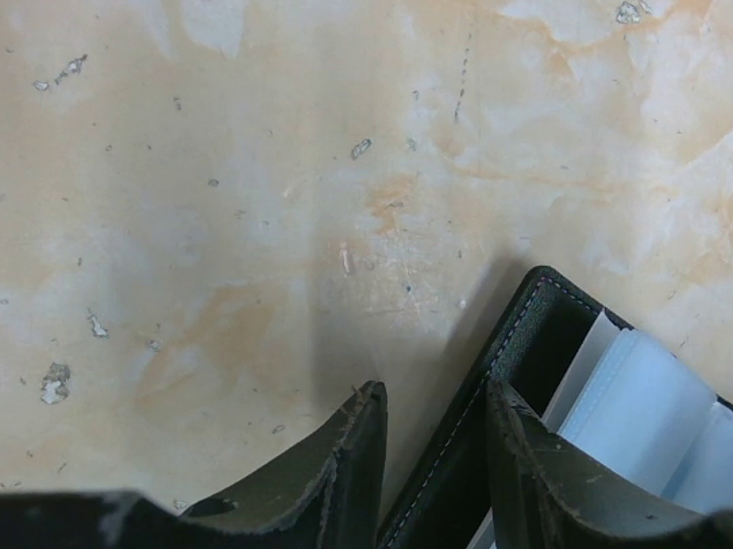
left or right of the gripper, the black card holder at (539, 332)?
right
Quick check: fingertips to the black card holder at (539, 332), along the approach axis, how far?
about 1.5 centimeters
